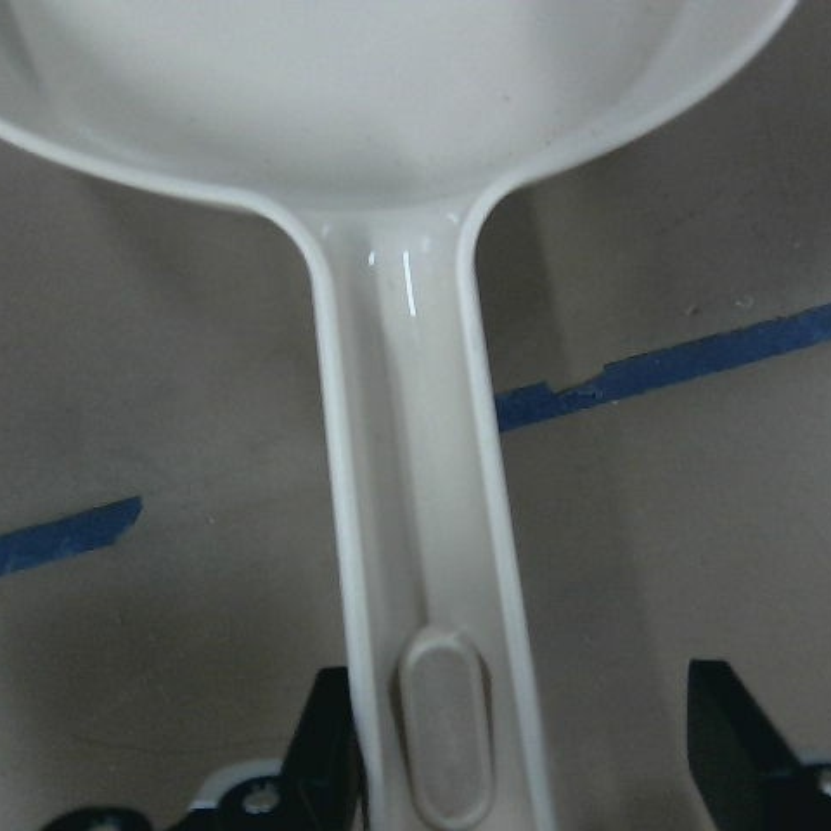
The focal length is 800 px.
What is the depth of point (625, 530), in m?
0.22
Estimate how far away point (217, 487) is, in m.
0.21
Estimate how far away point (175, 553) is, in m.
0.21
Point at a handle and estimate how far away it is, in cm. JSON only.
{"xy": [447, 717], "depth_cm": 13.3}
